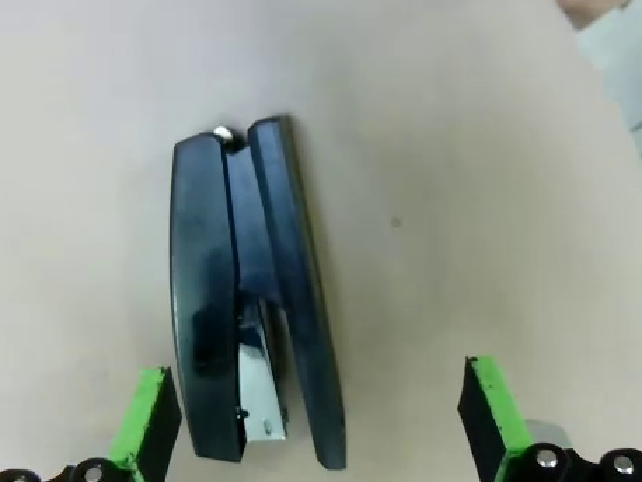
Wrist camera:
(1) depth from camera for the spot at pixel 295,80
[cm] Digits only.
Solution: 16.3
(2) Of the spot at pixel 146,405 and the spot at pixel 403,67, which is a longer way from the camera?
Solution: spot at pixel 403,67
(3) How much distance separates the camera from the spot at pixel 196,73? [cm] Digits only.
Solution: 16.1
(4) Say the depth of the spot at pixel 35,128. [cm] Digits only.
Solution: 16.3
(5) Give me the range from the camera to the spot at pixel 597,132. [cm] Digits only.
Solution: 17.0
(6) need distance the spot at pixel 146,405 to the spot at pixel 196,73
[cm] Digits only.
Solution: 10.7
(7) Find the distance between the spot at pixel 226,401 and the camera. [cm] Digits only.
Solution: 16.1
